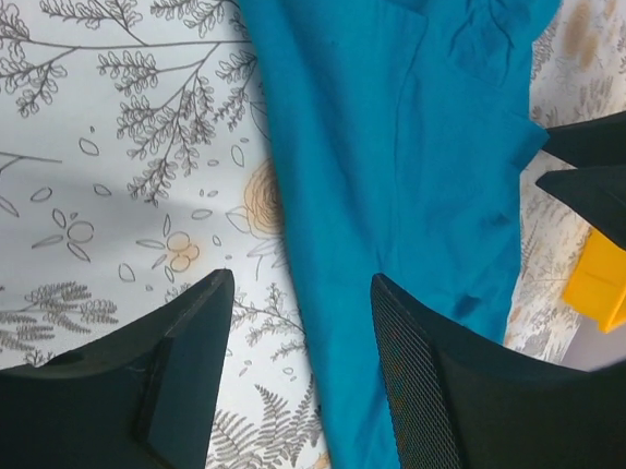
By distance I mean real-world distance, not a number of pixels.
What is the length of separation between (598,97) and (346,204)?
1.120 feet

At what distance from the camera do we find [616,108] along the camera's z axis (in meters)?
0.452

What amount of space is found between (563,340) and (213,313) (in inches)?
28.76

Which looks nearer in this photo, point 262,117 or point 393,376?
point 393,376

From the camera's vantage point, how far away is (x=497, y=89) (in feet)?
0.868

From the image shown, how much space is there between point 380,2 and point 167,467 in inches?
7.23

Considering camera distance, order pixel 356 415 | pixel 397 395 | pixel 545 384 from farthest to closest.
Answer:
pixel 356 415 → pixel 397 395 → pixel 545 384

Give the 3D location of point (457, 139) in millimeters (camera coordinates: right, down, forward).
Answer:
(88, -58, 260)

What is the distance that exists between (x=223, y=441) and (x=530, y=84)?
0.314m

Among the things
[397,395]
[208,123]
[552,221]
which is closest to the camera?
[397,395]

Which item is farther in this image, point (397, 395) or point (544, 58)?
point (544, 58)

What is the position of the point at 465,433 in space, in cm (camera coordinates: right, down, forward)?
(2.2, 2.9, 6.2)

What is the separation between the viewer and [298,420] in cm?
27.2

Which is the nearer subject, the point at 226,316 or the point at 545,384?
the point at 545,384

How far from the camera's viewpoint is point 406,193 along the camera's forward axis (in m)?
0.249

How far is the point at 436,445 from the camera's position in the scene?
2.94 inches

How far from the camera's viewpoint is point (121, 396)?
6.1 cm

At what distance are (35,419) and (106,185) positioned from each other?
0.362 ft

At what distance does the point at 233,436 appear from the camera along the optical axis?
0.236 metres

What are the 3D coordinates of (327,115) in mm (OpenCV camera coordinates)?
(6, -51, 183)

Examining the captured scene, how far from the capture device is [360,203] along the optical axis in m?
0.214

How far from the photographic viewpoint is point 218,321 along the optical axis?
127mm

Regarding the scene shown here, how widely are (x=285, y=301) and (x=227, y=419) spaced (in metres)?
0.071
